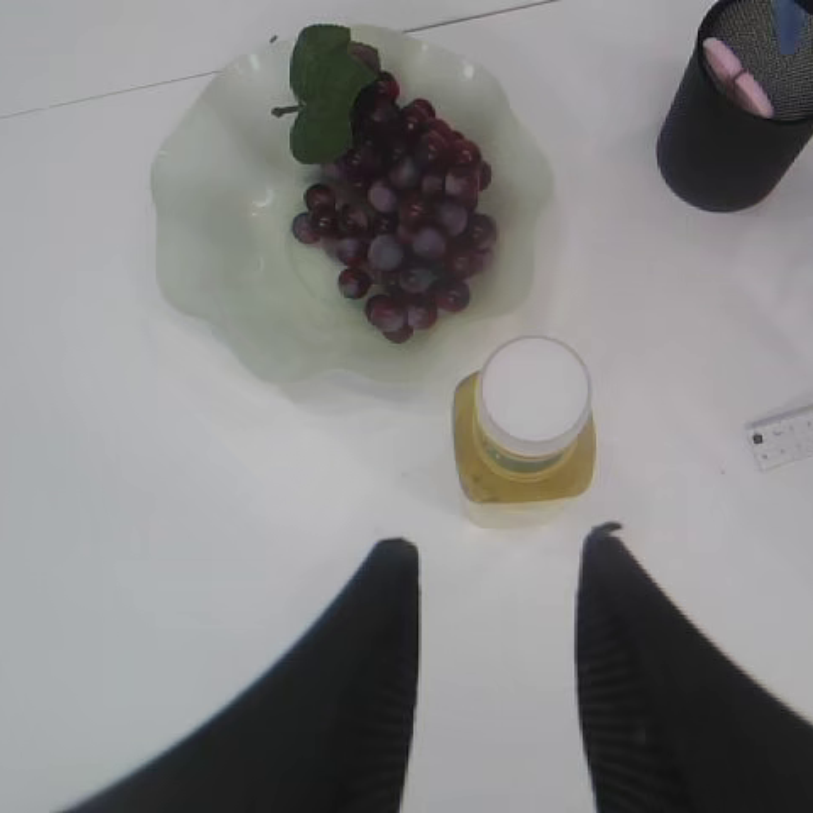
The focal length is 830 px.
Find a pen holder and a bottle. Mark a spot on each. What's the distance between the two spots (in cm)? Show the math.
Pen holder: at (725, 156), depth ≈ 46.1 cm
Bottle: at (522, 410), depth ≈ 27.8 cm
Difference across the image ≈ 17.9 cm
Depth difference = 46.1 - 27.8 = 18.3 cm
Total distance = sqrt(difference across the image^2 + depth difference^2) = sqrt(17.9^2 + 18.3^2) = 25.6 cm
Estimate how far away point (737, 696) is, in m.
0.078
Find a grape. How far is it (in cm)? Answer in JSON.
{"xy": [353, 280], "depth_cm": 47.0}
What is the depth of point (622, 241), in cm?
51.6
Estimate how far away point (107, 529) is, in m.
0.476
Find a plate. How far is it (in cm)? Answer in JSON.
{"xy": [229, 185], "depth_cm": 49.4}
